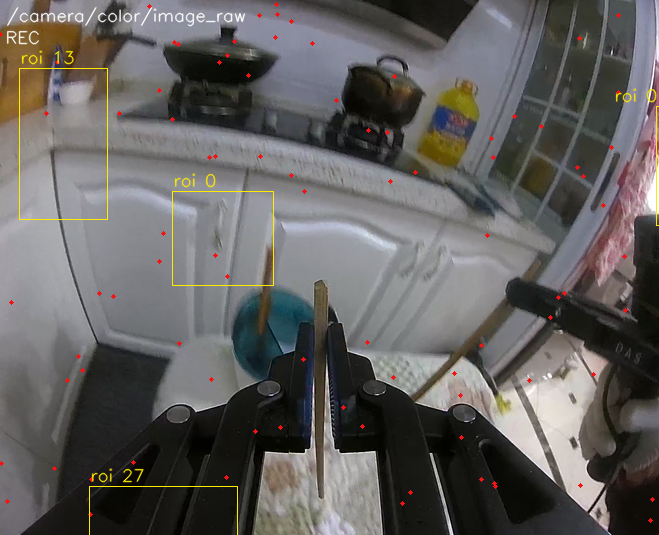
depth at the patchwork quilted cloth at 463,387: 50.1cm
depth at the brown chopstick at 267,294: 34.7cm
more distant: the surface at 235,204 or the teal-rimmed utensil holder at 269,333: the surface at 235,204
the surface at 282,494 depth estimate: 27.3cm
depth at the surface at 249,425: 6.5cm
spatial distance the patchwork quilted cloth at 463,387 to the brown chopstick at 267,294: 43.1cm
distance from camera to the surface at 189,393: 34.4cm
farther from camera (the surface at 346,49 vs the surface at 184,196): the surface at 346,49
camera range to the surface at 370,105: 66.1cm
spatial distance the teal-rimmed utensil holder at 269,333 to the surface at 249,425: 30.7cm
